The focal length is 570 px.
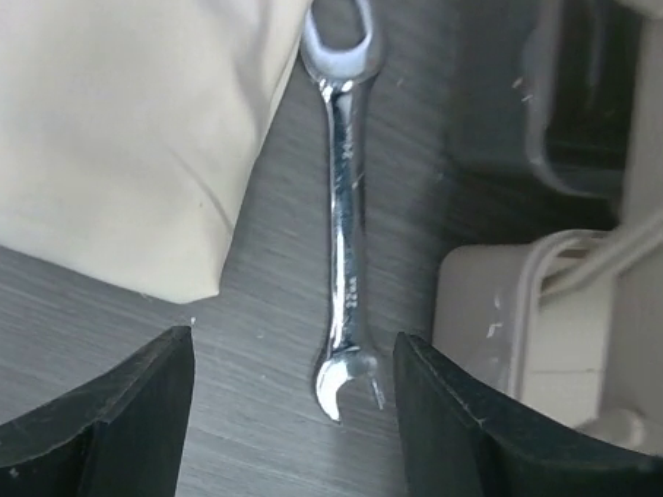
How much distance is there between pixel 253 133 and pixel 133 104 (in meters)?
0.056

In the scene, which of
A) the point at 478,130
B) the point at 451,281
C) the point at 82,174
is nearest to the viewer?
the point at 82,174

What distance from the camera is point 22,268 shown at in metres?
0.271

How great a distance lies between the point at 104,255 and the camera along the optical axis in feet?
0.828

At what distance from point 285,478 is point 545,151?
0.219 meters

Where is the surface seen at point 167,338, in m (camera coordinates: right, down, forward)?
(-0.039, 0.021, 0.133)

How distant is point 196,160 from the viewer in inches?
10.13

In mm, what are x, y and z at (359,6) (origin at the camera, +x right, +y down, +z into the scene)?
(14, -125, 302)

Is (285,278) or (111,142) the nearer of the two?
(111,142)

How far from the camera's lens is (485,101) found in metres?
0.271

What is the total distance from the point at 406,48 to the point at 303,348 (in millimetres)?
170

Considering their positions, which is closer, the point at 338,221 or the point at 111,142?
the point at 111,142

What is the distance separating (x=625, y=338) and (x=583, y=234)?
41 millimetres

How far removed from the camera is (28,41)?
226 millimetres

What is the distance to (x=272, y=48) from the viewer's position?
0.902ft

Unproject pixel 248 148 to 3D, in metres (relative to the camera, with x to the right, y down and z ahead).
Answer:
(-0.039, -0.047, 0.271)

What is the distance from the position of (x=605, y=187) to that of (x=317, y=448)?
0.200 meters

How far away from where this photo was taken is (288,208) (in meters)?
0.303

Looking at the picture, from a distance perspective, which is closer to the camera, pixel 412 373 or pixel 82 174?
pixel 412 373

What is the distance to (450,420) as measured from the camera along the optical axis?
0.307 feet

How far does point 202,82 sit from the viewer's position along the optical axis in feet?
0.835

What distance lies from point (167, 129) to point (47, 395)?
14.8 cm

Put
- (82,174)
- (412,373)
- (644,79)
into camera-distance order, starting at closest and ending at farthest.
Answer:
(412,373)
(644,79)
(82,174)
